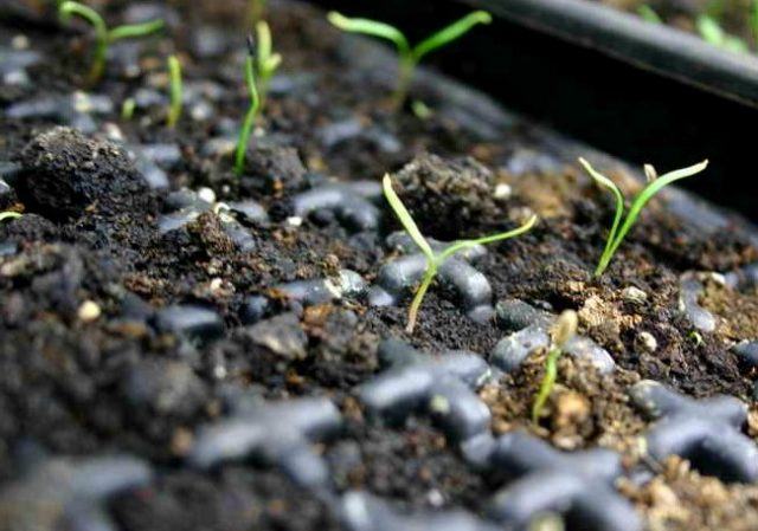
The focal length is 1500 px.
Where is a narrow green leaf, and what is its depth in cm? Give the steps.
Position in the image: (618, 208)
Endpoints: (584, 159), (601, 272)
Apparent span = √((601 - 584)² + (272 - 159)²) = 114 px
True span ≈ 1.7 cm
Distance from the camera = focal length × true span / apparent span = 1500 × 1.7 / 114 = 22.4 cm
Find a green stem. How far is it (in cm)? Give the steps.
Position in the image: (248, 117)
Endpoints: (239, 175), (254, 59)
Apparent span = √((254 - 239)² + (175 - 59)²) = 117 px
True span ≈ 2.0 cm
Distance from the camera = focal length × true span / apparent span = 1500 × 2.0 / 117 = 25.6 cm
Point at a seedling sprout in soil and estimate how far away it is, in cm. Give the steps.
Position in the image: (404, 45)
Endpoints: (329, 21), (490, 21)
Apparent span = 490 - 329 = 161 px
True span ≈ 3.0 cm
Distance from the camera = focal length × true span / apparent span = 1500 × 3.0 / 161 = 28.0 cm
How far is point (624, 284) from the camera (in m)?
0.240
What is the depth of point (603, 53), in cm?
28.1
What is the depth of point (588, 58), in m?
0.285
